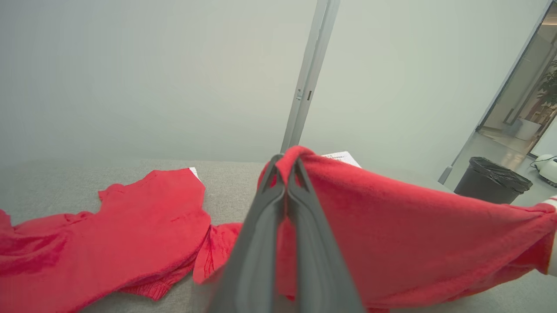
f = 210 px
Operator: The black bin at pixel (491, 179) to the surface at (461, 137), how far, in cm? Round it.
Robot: My estimate is 25 cm.
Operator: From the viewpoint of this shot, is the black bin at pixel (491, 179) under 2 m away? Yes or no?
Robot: Yes
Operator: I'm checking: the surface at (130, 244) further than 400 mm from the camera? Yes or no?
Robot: No
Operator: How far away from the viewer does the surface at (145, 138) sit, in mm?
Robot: Its depth is about 695 mm.
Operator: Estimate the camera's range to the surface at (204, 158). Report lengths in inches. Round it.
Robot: The camera is 31 in from the surface at (204, 158).
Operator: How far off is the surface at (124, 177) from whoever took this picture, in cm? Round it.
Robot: The surface at (124, 177) sits about 38 cm away.
